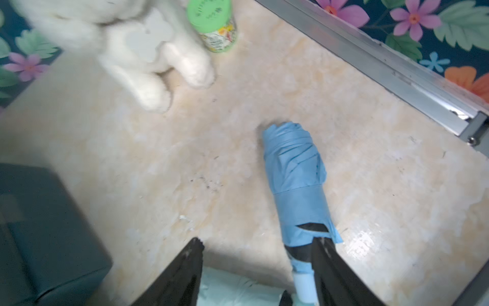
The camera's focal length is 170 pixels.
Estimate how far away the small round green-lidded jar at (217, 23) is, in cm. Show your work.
Physical span ≈ 6.0 cm
Opposite edges: (194, 28), (233, 21)
Span in the image = √((233 − 194)² + (28 − 21)²) = 40 px
Depth = focal length × physical span ÷ span in the image = 170 × 6.0 ÷ 40 = 25.5 cm
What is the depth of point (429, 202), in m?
0.19
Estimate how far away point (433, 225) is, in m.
0.19
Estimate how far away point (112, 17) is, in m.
0.17
